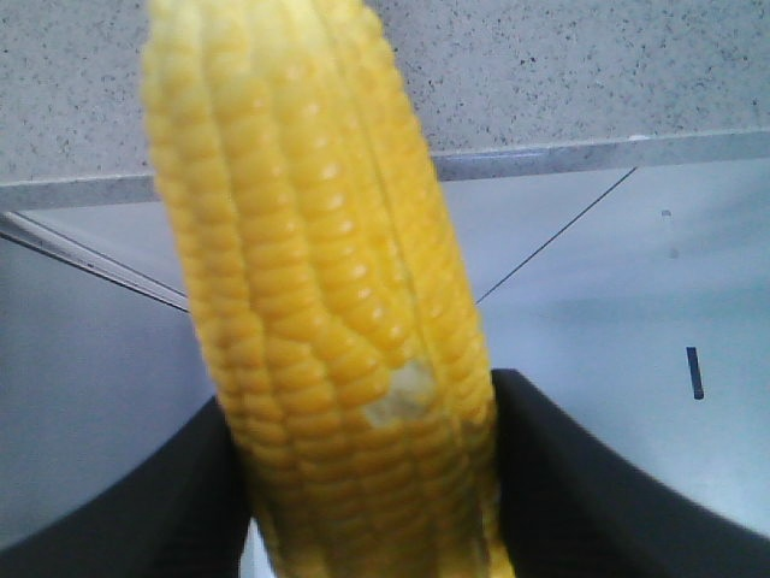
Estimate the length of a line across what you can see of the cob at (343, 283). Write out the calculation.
Physical size ≈ 4.3 cm
Edges: (196, 327), (458, 250)
Size in pixels = √((458 − 196)² + (327 − 250)²) = 273 px
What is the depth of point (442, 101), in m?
0.304
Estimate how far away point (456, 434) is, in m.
0.092
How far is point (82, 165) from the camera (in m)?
0.305
